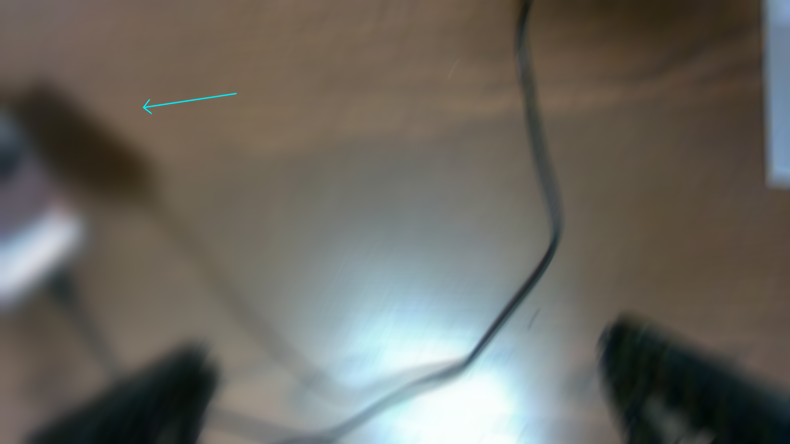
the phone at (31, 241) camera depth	292 mm
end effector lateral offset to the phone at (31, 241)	left by 266 mm
